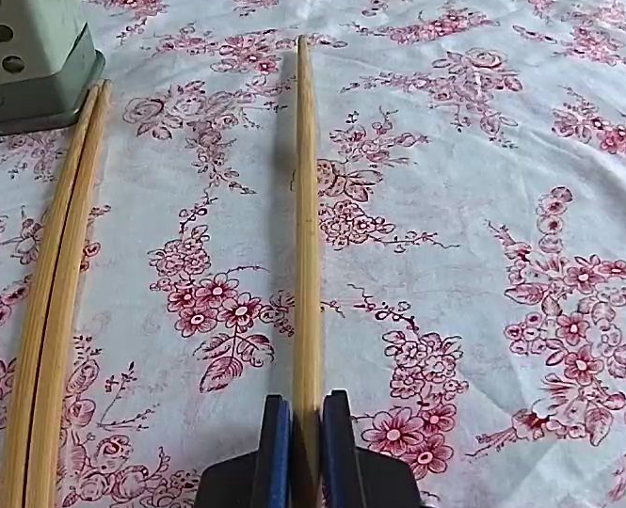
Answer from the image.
### What depth would a depth sensor at the camera report for the spot at 187,4 in centimetres?
~29.0 centimeters

### how far away is the spot at 504,128 from the camera in this shot
I need it in centimetres.
~21.1 centimeters

### Compute the depth of the spot at 491,129 in camera coordinates. I need it in centimetres.
~21.0 centimeters

### Can you see whether the spot at 518,334 or the spot at 526,124 is farther from the camera?
the spot at 526,124

### So how far away from us is the spot at 276,490 in this picture in centimetres?
~8.5 centimeters

### What depth does the camera see the spot at 491,186 at in centimetres?
~18.8 centimeters

